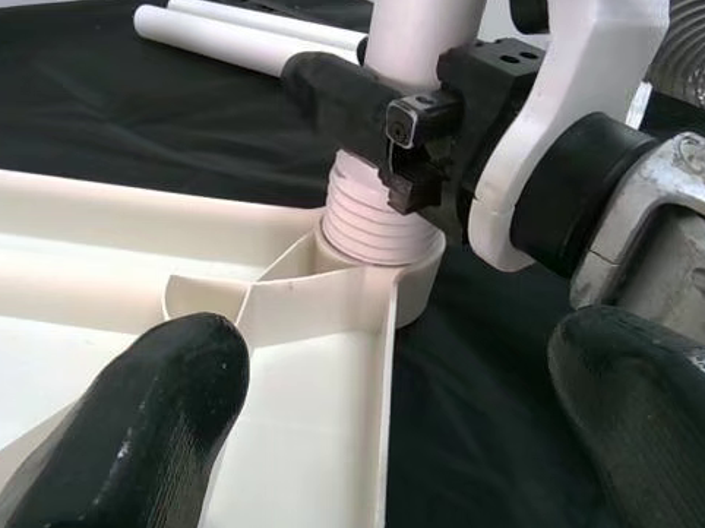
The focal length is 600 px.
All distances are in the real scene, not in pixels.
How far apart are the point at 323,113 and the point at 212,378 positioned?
0.148 metres

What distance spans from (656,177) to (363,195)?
0.409 ft

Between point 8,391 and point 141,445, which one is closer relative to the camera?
point 141,445

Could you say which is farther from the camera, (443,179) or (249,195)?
(249,195)

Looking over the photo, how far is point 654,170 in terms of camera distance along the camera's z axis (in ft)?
0.434

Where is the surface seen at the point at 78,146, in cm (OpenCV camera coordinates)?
(-17.0, -7.2, 37.3)

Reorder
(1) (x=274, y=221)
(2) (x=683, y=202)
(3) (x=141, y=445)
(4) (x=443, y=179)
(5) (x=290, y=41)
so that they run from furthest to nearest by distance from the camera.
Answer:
(5) (x=290, y=41) > (1) (x=274, y=221) > (4) (x=443, y=179) > (2) (x=683, y=202) > (3) (x=141, y=445)

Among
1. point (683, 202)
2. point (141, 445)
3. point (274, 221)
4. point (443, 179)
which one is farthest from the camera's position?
point (274, 221)

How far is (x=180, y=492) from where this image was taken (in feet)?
0.228

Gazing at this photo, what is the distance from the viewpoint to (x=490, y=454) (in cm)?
23.1

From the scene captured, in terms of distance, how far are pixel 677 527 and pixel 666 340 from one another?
2.4 centimetres

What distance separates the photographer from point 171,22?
1.626 feet

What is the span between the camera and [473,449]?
9.16 inches

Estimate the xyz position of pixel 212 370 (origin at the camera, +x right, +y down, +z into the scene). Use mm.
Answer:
(-20, 15, 83)

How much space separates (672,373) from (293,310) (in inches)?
7.31

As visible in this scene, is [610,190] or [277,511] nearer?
[610,190]

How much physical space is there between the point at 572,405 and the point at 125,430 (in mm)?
70

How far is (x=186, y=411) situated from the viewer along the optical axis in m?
0.072

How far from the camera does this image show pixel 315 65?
0.217 meters

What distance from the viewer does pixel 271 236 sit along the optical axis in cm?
27.6

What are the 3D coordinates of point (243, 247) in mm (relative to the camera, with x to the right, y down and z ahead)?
(-50, -7, 279)

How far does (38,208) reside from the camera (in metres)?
0.269

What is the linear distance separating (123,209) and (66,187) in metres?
0.026
